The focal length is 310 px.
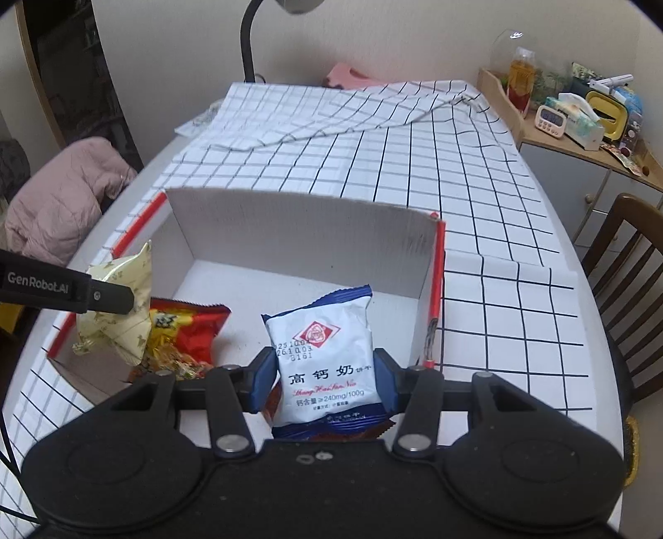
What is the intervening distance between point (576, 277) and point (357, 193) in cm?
33.1

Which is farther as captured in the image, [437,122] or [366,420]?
[437,122]

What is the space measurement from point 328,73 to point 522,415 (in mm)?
965

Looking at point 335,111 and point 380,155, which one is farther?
point 335,111

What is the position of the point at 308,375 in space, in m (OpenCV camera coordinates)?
(-0.008, 0.042, 0.137)

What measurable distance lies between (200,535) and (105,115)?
369.3 cm

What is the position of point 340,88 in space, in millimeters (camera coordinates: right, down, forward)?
(39, -526, 716)

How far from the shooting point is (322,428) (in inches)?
5.05

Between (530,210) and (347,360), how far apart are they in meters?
0.42

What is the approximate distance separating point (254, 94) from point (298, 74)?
0.734 ft

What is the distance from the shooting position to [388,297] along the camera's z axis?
1.035 ft

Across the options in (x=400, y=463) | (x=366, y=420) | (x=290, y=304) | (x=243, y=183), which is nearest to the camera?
(x=400, y=463)

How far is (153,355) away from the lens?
0.22 metres

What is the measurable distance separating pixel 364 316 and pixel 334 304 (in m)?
0.02

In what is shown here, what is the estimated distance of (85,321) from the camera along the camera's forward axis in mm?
158

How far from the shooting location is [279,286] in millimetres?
333

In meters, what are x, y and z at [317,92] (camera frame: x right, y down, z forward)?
(-0.022, -0.466, 0.653)

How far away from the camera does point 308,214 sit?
269 mm

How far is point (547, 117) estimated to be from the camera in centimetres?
50.5

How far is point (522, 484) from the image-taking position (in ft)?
0.13

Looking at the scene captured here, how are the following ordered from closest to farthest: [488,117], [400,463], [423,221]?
[400,463], [423,221], [488,117]

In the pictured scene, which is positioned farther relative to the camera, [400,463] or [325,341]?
[325,341]

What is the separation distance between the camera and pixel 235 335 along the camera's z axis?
29.9cm
